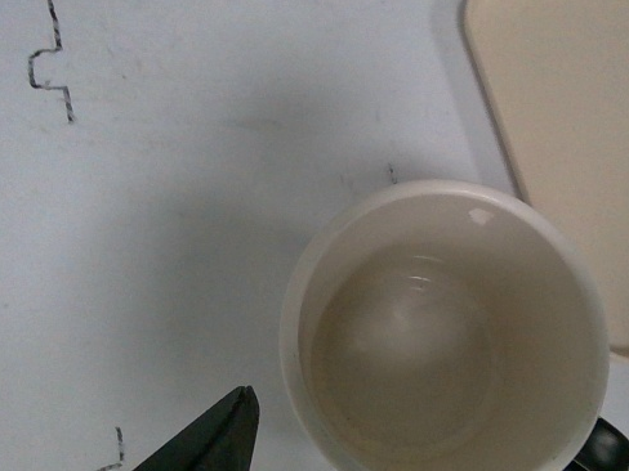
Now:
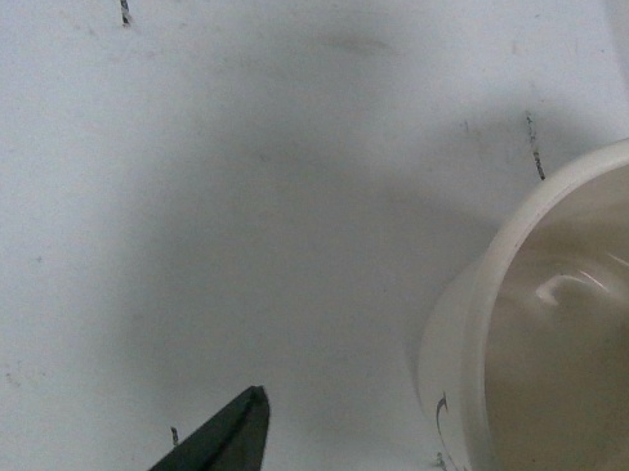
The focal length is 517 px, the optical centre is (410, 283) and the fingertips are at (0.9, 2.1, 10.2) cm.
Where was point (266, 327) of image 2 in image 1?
[189, 344]
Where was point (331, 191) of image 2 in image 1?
[237, 235]
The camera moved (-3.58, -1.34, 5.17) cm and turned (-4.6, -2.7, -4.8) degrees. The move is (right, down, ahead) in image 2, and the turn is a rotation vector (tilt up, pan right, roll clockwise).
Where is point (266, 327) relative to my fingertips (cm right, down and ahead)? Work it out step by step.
Same point in image 1: (189, 344)
Lens distortion: small
Without the rotation = (189, 344) rotated by (4.6, 2.7, 4.8) degrees = (216, 284)
Disparity in x = 216 − 266 = -50 px
Pixels from centre = 216 − 410 = -194 px
Depth = (focal length × move right − pixels from centre × move ahead) / disparity = (517 × (-3.58) − (-194) × 5.17) / (-50) = (-1850.86 − (-1002.98)) / (-50) = -847.88 / (-50) = 17.0 cm
Right of the camera = (x − centre x) × depth / focal length = (266 − 410) × 17.0 / 517 = -4.7 cm
Down from the camera = (y − centre y) × depth / focal length = (327 − 283) × 17.0 / 517 = 1.4 cm
Offset = (right, down, depth) − fingertips = (-4.7, 1.4, 17.0) − (0.9, 2.1, 10.2) = (-5.6, -0.7, 6.8) cm
Between the fingers? no
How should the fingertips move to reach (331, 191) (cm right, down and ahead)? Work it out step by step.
Same point in image 1: (237, 235)
Lens distortion: small
Without the rotation = (237, 235) rotated by (4.6, 2.7, 4.8) degrees = (268, 180)
Disparity in x = 268 − 331 = -63 px
Pixels from centre = 268 − 410 = -142 px
Depth = (focal length × move right − pixels from centre × move ahead) / disparity = (517 × (-3.58) − (-142) × 5.17) / (-63) = (-1850.86 − (-734.14)) / (-63) = -1116.72 / (-63) = 17.7 cm
Right of the camera = (x − centre x) × depth / focal length = (331 − 410) × 17.7 / 517 = -2.7 cm
Down from the camera = (y − centre y) × depth / focal length = (191 − 283) × 17.7 / 517 = -3.1 cm
Offset = (right, down, depth) − fingertips = (-2.7, -3.1, 17.7) − (0.9, 2.1, 10.2) = (-3.6, -5.2, 7.5) cm
Between the fingers? no
